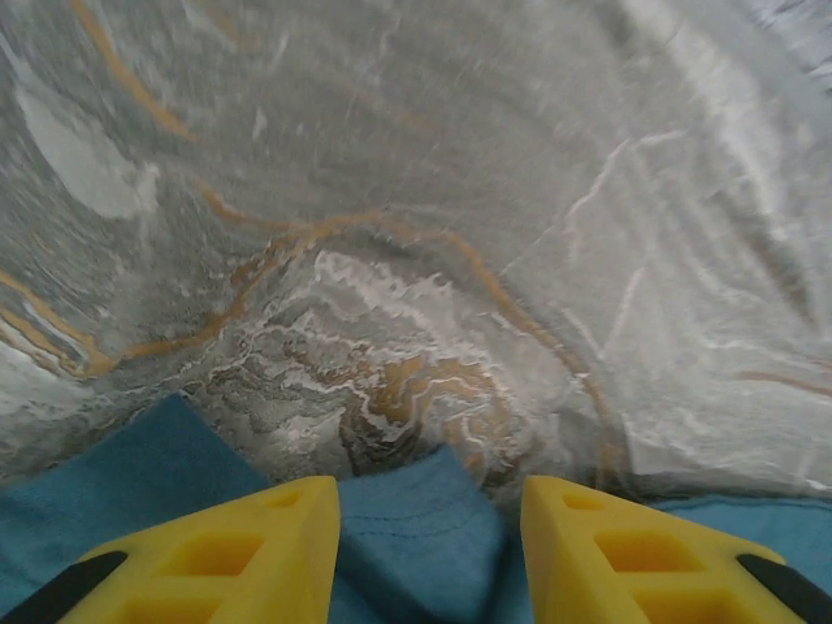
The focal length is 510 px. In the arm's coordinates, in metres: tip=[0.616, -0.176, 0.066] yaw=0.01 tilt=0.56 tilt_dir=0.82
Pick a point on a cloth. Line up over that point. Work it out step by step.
Cloth: pixel (429, 555)
Spot straight below the gripper: (377, 454)
Gap right in the image ≈ 0.011 m
Gap up in the image ≈ -0.024 m
Image right, in the arm's axes = (cos(yaw), sin(yaw)) = (cos(0.01), sin(0.01)) = (1.000, 0.010)
Image up, in the arm's axes = (-sin(yaw), cos(yaw)) = (-0.010, 1.000)
Move = gap right × image right + gap up × image up = 0.011 × (1.000, 0.010) + (-0.024) × (-0.010, 1.000) = (0.011, -0.024) m
Target = tip + move = (0.616, -0.176) + (0.011, -0.024) = (0.627, -0.200) m
Distance to move = √(0.011² + (-0.024)²) = 0.026 m
Lined up already (within 0.02 m)? 0.026 ≥ 0.02, so no
